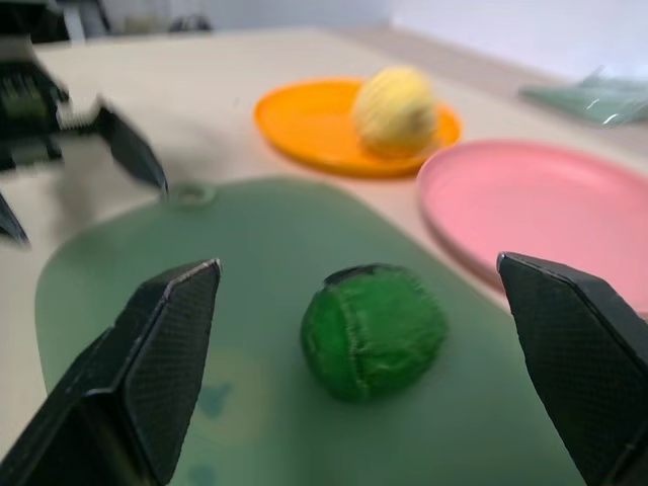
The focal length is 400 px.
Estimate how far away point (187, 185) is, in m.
0.303
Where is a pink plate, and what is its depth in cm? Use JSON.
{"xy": [480, 191], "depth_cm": 31.3}
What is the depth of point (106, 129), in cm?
25.7
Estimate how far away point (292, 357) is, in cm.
19.1
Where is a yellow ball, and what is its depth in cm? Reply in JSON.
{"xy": [395, 110], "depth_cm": 31.5}
